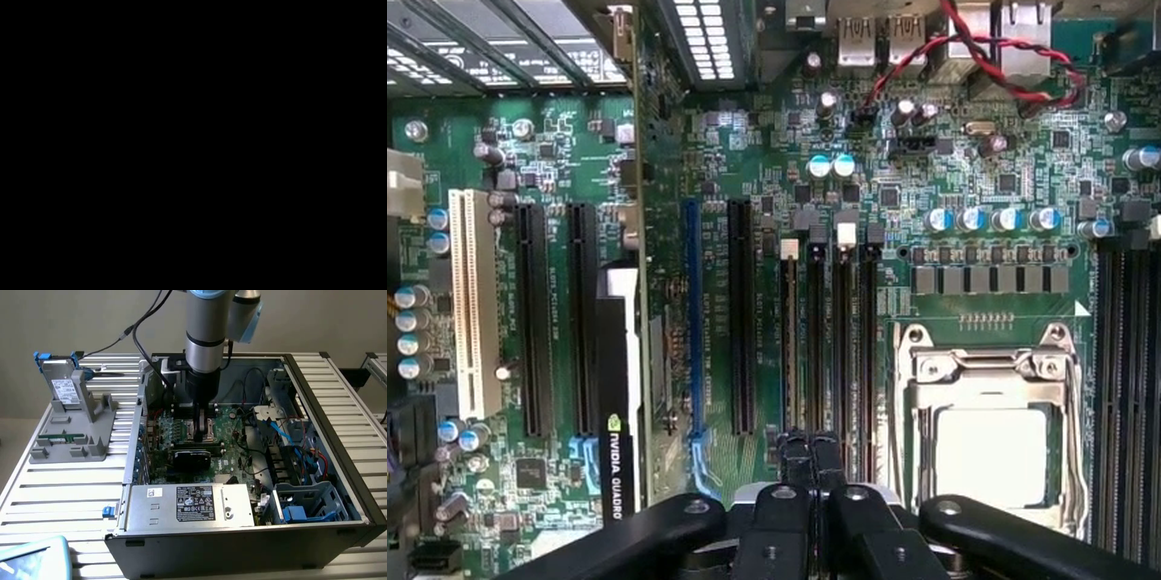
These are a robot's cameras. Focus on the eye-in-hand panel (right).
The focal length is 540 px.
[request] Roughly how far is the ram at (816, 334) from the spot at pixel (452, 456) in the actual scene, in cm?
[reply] I get 15.0 cm.
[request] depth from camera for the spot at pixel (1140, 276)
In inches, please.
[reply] It's roughly 8.3 in from the lens.
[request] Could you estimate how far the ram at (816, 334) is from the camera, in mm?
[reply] Close to 211 mm.
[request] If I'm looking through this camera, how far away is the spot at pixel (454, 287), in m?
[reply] Looks like 0.196 m.
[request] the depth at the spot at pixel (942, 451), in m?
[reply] Close to 0.209 m.
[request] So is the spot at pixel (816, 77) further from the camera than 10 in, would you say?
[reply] No
